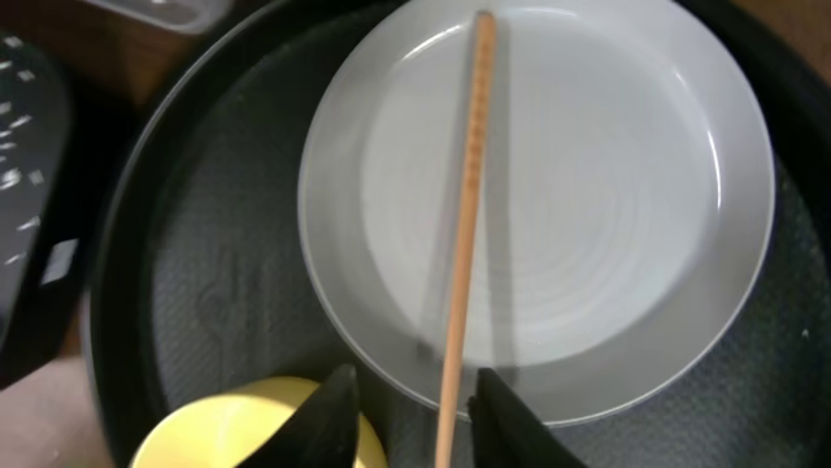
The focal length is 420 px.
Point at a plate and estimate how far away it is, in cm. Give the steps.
Pixel: (625, 221)
Edge pixels: (299, 212), (771, 212)
Size in the image = 771 - 299 = 472 px
True size ≈ 19.0 cm
Distance = focal length × true size / size in the image = 420 × 19.0 / 472 = 16.9 cm
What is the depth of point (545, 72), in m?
0.182
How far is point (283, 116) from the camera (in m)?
0.206
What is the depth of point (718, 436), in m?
0.188
